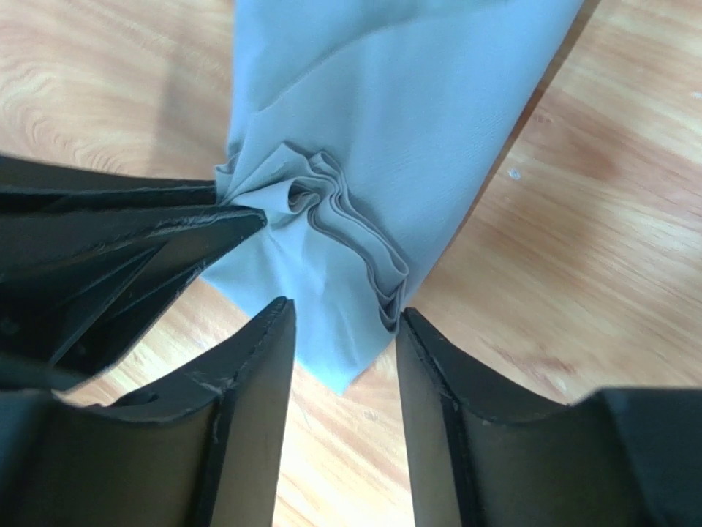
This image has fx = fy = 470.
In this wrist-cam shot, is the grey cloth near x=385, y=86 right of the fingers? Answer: Yes.
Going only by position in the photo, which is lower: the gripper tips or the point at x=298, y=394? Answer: The point at x=298, y=394.
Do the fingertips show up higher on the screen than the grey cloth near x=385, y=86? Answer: No.
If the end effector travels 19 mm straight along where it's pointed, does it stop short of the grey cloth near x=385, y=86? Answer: Yes.
